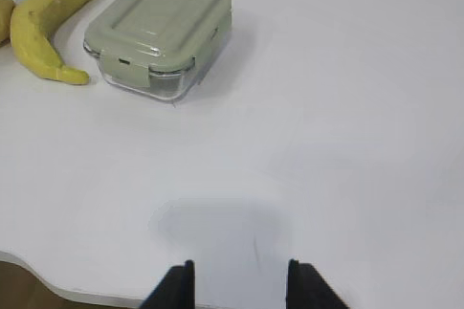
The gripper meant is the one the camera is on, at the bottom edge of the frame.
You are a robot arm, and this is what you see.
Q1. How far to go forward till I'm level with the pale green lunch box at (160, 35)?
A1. About 13.2 in along the axis.

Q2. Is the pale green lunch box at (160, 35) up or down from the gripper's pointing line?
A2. Move the gripper up.

